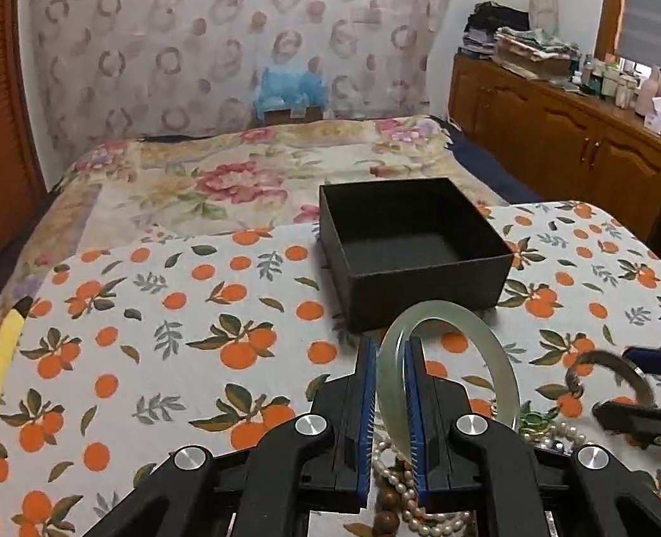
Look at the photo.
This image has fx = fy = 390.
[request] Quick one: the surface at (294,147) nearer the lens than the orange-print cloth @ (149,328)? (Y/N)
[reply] N
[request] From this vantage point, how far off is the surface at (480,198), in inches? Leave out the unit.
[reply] 40.7
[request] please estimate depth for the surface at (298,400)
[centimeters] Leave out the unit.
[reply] 24.4
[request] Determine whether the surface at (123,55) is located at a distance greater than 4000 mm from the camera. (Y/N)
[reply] N
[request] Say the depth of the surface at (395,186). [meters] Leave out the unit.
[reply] 0.357
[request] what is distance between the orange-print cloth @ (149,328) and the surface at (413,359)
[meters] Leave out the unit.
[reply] 0.249
